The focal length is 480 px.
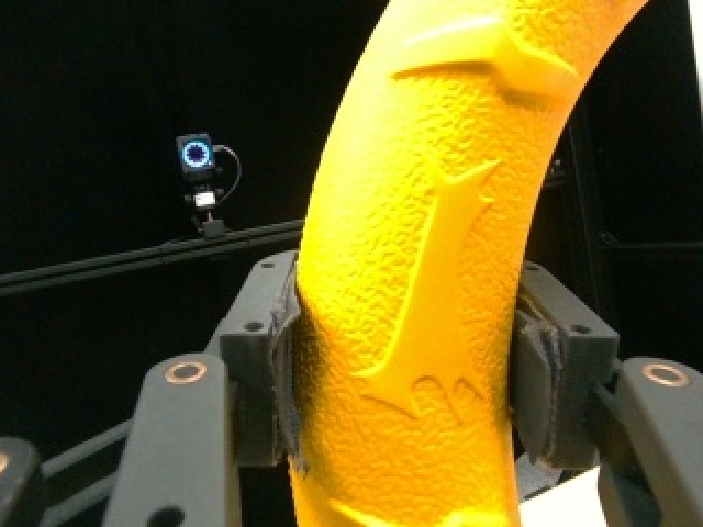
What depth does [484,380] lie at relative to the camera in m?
0.079

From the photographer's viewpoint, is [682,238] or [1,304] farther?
[682,238]

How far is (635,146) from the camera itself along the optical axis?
4.145 feet

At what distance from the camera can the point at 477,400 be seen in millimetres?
79

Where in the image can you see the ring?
(440,273)

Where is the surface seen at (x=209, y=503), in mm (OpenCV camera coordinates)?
(-15, 25, 49)

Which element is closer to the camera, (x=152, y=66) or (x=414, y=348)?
(x=414, y=348)

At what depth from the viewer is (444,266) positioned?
0.244 ft

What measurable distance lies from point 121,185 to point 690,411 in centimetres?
112.2

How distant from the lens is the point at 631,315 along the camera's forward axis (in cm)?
134.2

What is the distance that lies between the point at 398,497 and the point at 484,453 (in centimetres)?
1.6

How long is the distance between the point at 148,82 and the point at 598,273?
1.264 meters

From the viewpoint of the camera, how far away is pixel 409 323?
0.075m

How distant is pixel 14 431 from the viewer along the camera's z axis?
3.194 ft

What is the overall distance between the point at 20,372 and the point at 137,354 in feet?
0.716

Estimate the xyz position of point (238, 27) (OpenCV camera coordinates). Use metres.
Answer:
(-0.259, -0.542, 1.091)

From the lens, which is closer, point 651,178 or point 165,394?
point 165,394

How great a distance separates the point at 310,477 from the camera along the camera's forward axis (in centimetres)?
8.4
